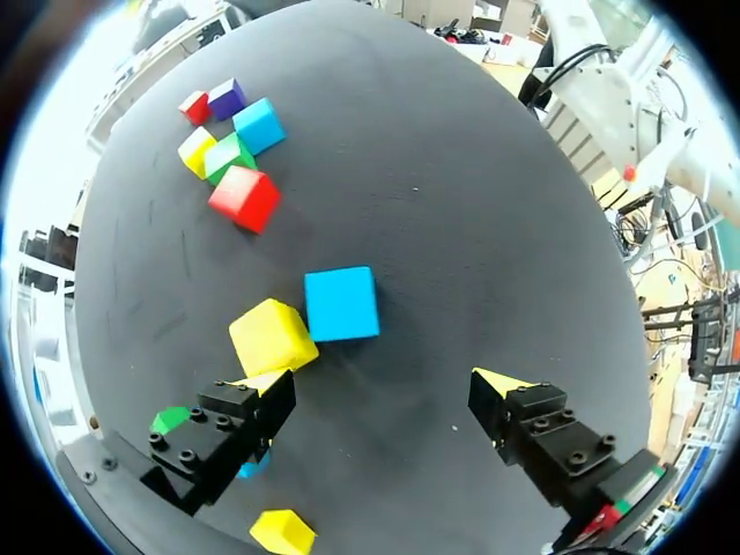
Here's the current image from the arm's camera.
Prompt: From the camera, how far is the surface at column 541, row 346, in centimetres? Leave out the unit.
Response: 12.6

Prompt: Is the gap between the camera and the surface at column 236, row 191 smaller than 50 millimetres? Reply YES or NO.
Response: NO

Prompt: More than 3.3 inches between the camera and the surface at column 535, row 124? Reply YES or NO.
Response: YES

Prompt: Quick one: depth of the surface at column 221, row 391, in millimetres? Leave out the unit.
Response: 66

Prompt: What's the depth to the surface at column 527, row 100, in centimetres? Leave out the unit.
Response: 68.1

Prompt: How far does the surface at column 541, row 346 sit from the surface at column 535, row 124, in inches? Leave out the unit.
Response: 7.8

